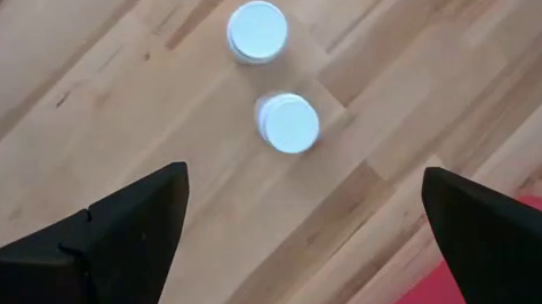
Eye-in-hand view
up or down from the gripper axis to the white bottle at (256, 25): up
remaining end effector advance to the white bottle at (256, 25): 5.5 in
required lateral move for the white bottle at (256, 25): left
